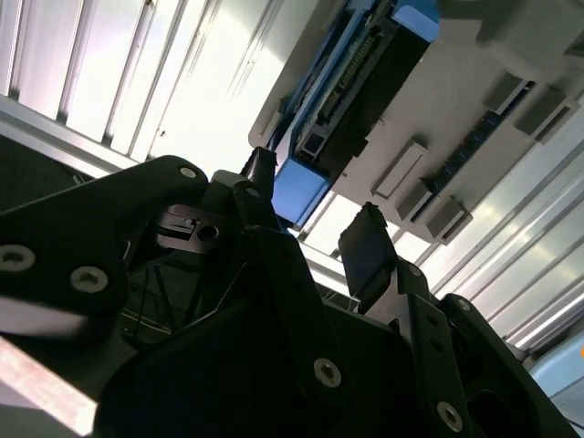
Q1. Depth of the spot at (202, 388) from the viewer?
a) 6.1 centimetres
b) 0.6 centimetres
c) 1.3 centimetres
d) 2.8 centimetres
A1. a)

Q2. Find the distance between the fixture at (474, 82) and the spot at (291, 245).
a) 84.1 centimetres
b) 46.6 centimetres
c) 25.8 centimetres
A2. c)

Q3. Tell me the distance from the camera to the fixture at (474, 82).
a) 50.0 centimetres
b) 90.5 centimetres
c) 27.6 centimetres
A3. c)

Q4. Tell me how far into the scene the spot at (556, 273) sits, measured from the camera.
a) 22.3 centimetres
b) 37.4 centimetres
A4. b)

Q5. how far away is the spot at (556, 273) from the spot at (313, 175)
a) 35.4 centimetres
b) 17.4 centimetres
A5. a)

